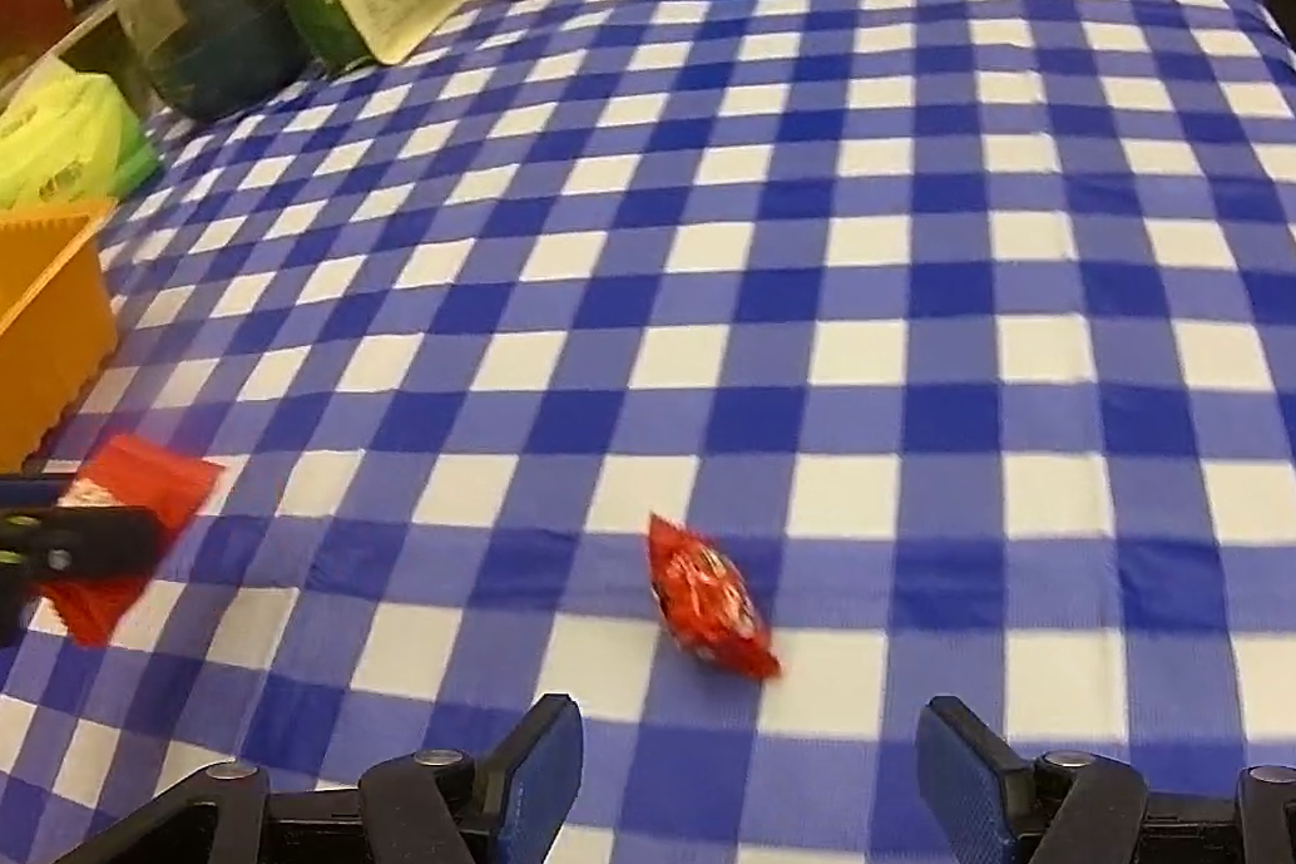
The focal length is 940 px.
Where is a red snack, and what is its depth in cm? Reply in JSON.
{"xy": [711, 617], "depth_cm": 21.1}
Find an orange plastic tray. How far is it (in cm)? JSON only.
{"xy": [8, 322], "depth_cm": 29.5}
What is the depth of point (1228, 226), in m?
0.290
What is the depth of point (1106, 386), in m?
0.256
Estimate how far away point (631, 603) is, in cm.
23.9
